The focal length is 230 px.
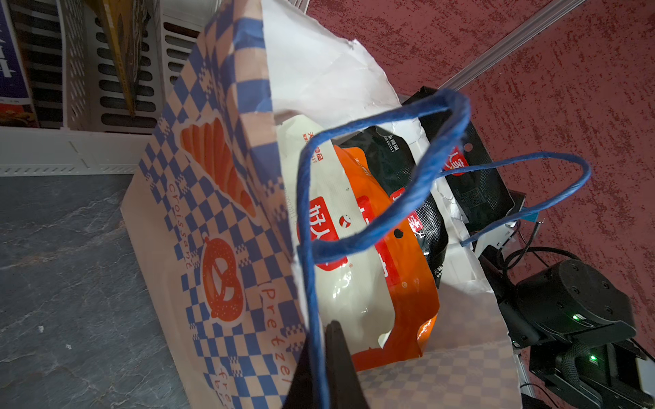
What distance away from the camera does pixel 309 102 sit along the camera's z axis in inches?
6.73

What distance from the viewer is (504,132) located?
0.67m

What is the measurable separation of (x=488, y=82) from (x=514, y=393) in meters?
0.81

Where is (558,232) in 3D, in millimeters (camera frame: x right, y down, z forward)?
(606, 72, 594)

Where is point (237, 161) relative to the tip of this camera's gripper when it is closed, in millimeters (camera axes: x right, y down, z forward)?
(-37, -67, 2)

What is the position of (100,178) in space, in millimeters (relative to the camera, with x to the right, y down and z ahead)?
(-272, -28, 278)

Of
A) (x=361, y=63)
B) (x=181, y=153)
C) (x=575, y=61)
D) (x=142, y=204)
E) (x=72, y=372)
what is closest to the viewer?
(x=181, y=153)

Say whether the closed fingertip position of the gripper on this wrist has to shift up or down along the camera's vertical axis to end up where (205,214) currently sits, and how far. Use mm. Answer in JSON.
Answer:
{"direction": "up", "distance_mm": 44}

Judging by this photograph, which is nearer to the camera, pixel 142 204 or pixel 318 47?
pixel 318 47

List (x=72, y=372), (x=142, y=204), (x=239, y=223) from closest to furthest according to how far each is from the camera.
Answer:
(x=239, y=223) → (x=142, y=204) → (x=72, y=372)

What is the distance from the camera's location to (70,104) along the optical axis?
0.723 ft

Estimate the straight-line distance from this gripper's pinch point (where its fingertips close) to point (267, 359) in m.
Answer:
0.05

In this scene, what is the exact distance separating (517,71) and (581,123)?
20.1 cm

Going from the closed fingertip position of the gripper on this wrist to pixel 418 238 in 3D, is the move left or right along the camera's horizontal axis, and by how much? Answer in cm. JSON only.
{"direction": "right", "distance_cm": 8.0}

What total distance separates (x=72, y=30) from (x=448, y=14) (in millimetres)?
649

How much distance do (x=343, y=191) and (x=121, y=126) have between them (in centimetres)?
31.7

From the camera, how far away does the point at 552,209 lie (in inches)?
23.60

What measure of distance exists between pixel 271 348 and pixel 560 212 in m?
0.79

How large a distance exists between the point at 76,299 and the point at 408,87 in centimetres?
84.6

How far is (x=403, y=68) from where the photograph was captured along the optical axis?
0.64 m

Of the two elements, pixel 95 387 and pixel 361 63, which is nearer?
pixel 361 63

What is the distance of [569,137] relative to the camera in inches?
22.22

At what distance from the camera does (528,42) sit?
0.61 metres

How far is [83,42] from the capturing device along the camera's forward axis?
0.29m

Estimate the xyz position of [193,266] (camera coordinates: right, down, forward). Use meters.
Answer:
(-0.093, 0.042, 0.162)

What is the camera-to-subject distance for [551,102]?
0.58 meters

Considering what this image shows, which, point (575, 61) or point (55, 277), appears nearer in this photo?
point (55, 277)
